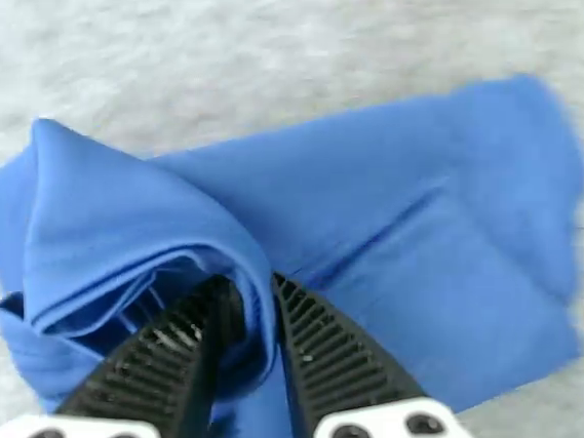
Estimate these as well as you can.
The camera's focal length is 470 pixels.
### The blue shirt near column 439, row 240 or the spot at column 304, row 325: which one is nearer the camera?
the spot at column 304, row 325

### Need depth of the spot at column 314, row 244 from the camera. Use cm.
approx. 16.5 centimetres

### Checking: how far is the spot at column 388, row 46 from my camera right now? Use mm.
approx. 199 millimetres

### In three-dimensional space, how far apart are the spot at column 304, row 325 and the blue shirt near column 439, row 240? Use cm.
approx. 9.0 centimetres

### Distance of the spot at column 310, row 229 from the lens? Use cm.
approx. 16.4 centimetres

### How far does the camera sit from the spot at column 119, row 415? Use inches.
approx. 3.1 inches

